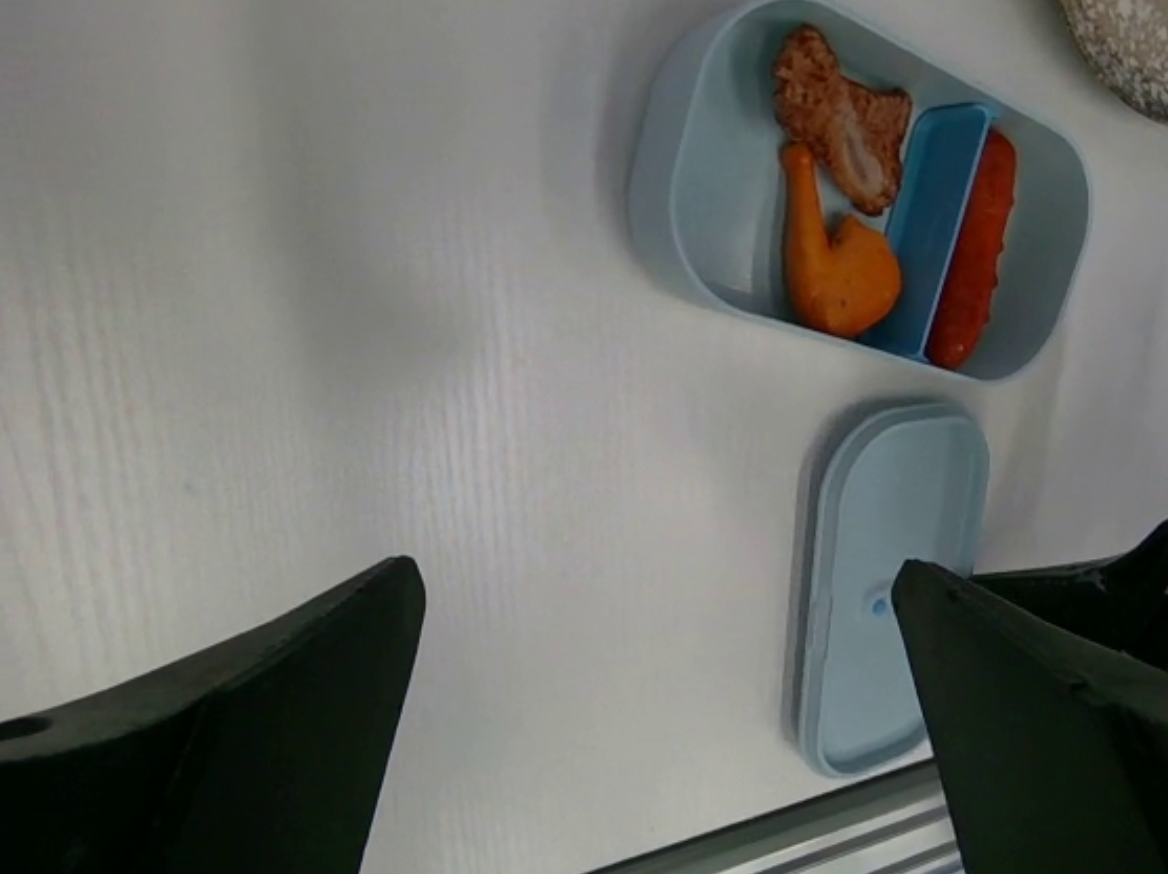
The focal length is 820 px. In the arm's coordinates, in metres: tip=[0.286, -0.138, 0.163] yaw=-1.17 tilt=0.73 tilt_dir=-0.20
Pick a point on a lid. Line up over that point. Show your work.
Lid: pixel (906, 476)
Going straight down, the gripper lands at: (465, 413)
Error right in the picture ~ 0.201 m
Error up in the picture ~ -0.047 m
Picture right, in the arm's axes = (cos(yaw), sin(yaw)) = (cos(-1.17), sin(-1.17)) = (0.390, -0.921)
Picture up, in the arm's axes = (-sin(yaw), cos(yaw)) = (0.921, 0.390)
Move = error right * picture right + error up * picture up = 0.201 * (0.390, -0.921) + (-0.047) * (0.921, 0.390) = (0.035, -0.203) m
Goal = tip + move = (0.286, -0.138) + (0.035, -0.203) = (0.321, -0.341) m
Length of the move = sqrt(0.035**2 + (-0.203)**2) = 0.206 m
Lined up before moving (within 0.02 m)? 0.206 >= 0.02, so no
